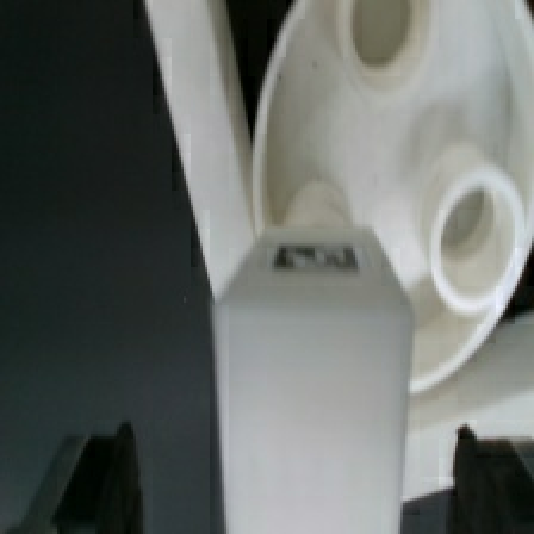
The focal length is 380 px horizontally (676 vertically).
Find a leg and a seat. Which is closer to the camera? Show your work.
Leg: pixel (318, 334), depth: about 6.8 cm
Seat: pixel (334, 120), depth: about 15.2 cm
Depths: 6.8 < 15.2
Closer: leg
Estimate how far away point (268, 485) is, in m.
0.08
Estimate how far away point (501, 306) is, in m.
0.15
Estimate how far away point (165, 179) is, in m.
0.17
